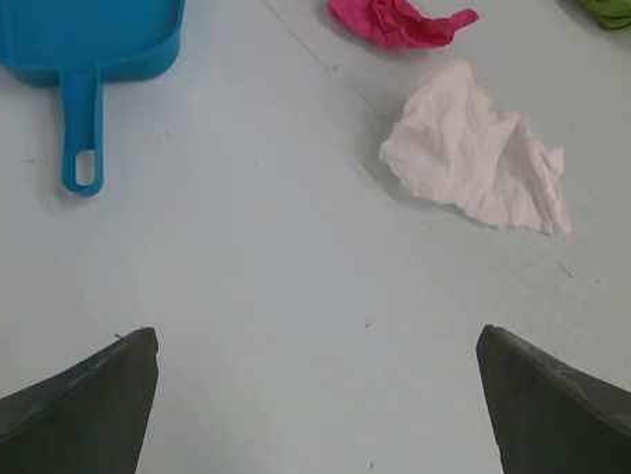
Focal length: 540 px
Q1. What is the depth value of the spot at 391,195?
A1. 31.1 cm

Q2. Is the distance from the camera to the spot at 36,7 smaller than the distance from the camera to the spot at 141,273?
A2. No

Q3. If I drew a straight line from the spot at 498,250 to the spot at 391,195, how long would it be?
A3. 6.8 cm

Q4. Based on this photo, what's the distance between the spot at 501,434 and the spot at 382,313?
A4. 16.5 cm

Q5. Could you estimate how far the spot at 121,141 is from the camera?
A5. 31.9 cm

